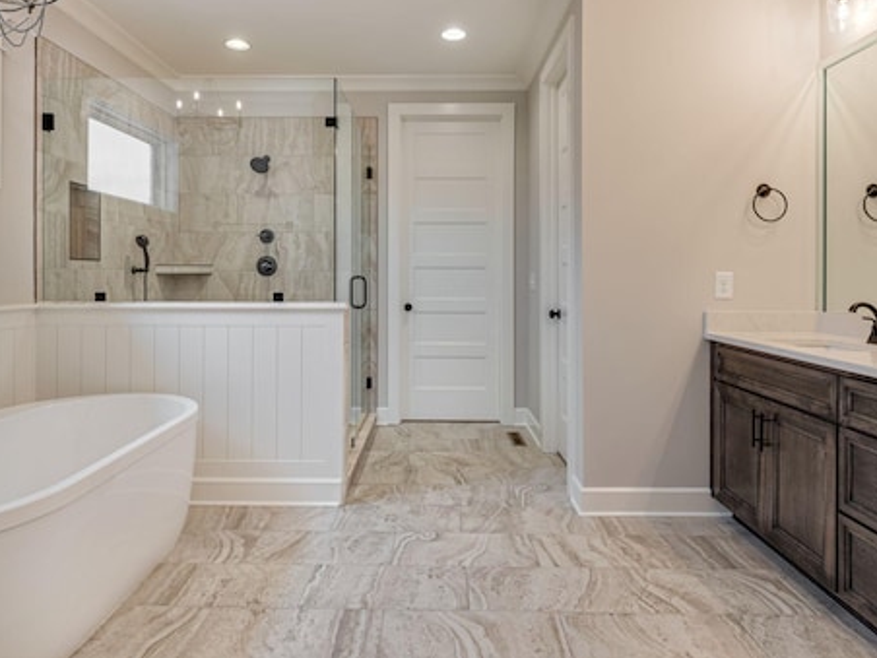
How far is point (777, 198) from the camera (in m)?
2.69
